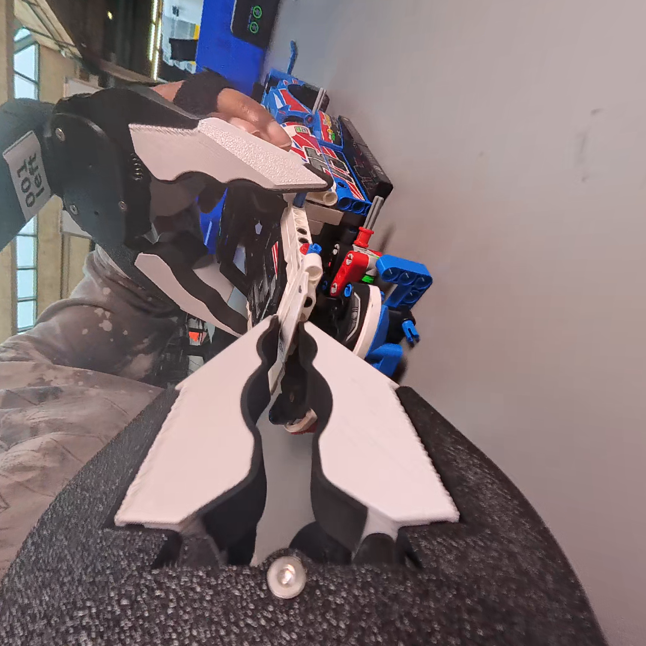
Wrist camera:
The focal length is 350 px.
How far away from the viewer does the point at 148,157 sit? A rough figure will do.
Approximately 18 centimeters.
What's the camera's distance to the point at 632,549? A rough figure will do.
I'd say 8 centimeters.
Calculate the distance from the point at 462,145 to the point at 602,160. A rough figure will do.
Looks like 6 centimeters.
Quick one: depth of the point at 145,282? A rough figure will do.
23 centimeters.
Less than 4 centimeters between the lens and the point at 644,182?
No
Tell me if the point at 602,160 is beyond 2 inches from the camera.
Yes
